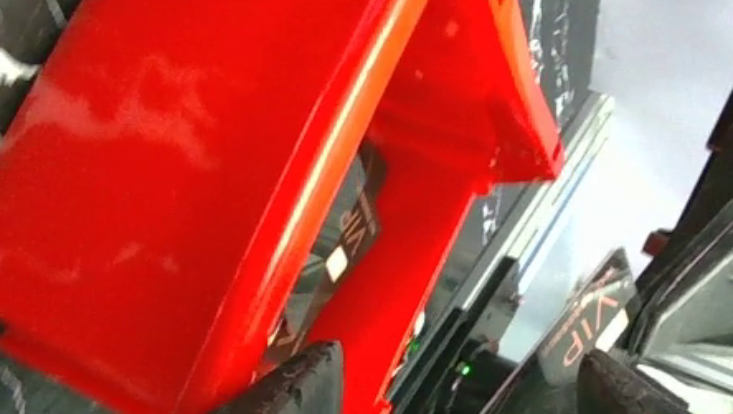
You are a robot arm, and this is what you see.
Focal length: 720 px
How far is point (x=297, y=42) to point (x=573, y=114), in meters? Roughly 0.439 meters.
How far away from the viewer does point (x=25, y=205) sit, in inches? 5.9 inches.
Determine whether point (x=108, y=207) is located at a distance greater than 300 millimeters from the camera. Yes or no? no
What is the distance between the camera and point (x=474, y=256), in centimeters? I'd estimate 45.5 centimeters.
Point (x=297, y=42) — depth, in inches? Roughly 5.5 inches from the viewpoint.
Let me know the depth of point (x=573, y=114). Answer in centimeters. Maybe 54.0 centimeters.
